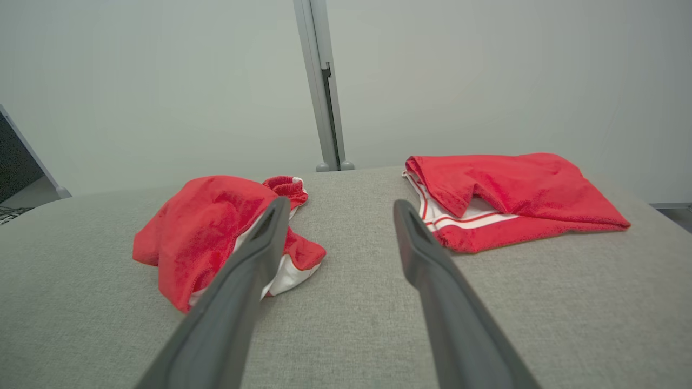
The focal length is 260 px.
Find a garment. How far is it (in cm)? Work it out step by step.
Pixel: (500, 200)
Edge pixels: (421, 204), (608, 200)
Span in pixels = √((608 - 421)² + (204 - 200)²) = 187 px
Physical span ≈ 20.0 cm
Distance = focal length × physical span / span in pixels = 260 × 20.0 / 187 = 27.8 cm
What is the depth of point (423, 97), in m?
0.62
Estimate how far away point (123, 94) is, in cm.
69.7
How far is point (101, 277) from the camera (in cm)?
28.1
